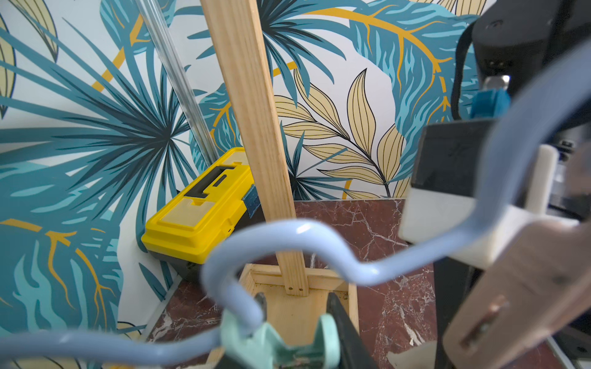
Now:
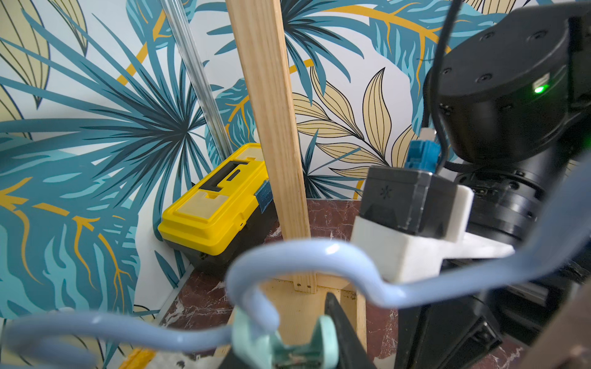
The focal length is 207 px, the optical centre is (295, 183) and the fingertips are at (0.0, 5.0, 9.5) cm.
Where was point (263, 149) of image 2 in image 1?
[247, 151]
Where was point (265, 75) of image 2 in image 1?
[245, 76]
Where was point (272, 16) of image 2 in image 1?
[249, 16]
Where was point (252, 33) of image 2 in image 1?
[229, 34]
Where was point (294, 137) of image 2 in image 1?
[277, 138]
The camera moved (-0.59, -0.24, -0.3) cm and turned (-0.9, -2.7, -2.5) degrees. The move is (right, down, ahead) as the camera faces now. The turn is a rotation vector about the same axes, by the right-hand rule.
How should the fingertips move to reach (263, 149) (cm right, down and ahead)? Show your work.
Same point in image 1: (247, 151)
Lens distortion: small
Corrected for the turn = (247, 151) rotated by (0.9, 2.7, 2.5) degrees = (259, 146)
Disparity in x = 259 - 263 = -4 px, too small to triangulate
Estimated depth: about 26.0 cm
Right of the camera: about -3.9 cm
Down from the camera: about -4.1 cm
From the fingertips = (right, down, depth) - fingertips = (-3.9, -4.1, 26.0) - (0.0, 5.0, 9.5) = (-3.9, -9.1, 16.5) cm
Between the fingers? no
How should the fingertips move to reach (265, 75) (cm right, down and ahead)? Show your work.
Same point in image 1: (245, 76)
Lens distortion: small
Corrected for the turn = (245, 76) rotated by (0.9, 2.7, 2.5) degrees = (260, 71)
Disparity in x = 260 - 265 = -5 px, too small to triangulate
Estimated depth: about 21.1 cm
Right of the camera: about -3.0 cm
Down from the camera: about -10.3 cm
From the fingertips = (right, down, depth) - fingertips = (-3.0, -10.3, 21.1) - (0.0, 5.0, 9.5) = (-3.0, -15.3, 11.6) cm
Between the fingers? no
